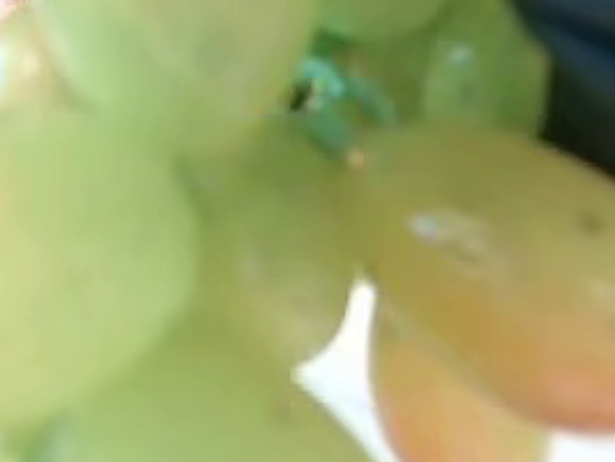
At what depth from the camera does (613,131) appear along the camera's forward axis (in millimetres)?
80

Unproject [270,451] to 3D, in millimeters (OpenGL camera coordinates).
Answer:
(-3, -16, -55)

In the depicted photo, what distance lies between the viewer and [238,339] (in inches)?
2.57

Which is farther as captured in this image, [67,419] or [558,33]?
[558,33]

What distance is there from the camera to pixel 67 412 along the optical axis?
0.055 m

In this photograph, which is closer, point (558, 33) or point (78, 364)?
point (78, 364)

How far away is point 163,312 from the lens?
0.058 meters

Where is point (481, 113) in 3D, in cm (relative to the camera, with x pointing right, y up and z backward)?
(2.2, 1.5, -9.1)

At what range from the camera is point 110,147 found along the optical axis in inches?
2.29

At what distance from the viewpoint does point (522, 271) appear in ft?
0.232

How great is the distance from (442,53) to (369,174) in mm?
25

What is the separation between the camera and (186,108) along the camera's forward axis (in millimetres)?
61

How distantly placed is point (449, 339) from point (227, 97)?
0.033 metres

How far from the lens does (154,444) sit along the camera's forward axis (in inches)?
2.05

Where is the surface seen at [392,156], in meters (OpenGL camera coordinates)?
(0.009, 0.008, -0.077)

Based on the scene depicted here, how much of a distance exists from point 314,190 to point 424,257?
0.013m

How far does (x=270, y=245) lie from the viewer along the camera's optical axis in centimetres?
7.0

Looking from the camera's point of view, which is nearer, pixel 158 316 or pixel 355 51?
pixel 158 316

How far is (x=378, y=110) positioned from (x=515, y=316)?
0.034 metres

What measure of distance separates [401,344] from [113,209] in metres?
0.041

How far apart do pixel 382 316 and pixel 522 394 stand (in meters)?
0.018
